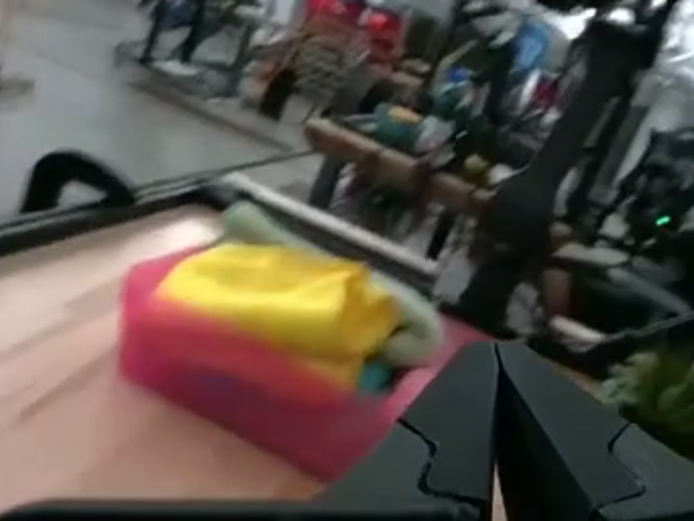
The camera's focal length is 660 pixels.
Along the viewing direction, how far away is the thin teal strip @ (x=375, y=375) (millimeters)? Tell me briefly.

The thin teal strip @ (x=375, y=375) sits 451 millimeters from the camera.

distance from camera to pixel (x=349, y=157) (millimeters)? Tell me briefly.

The estimated depth of pixel (x=349, y=157) from the camera is 1748 millimeters.

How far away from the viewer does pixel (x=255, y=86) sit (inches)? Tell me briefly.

Seen from the camera, pixel (x=255, y=86) lies at a depth of 202.4 inches.

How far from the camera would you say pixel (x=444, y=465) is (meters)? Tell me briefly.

The z-distance from the camera to pixel (x=444, y=465) is 0.064 meters.

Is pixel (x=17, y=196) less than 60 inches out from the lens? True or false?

false

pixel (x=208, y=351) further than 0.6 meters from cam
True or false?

false

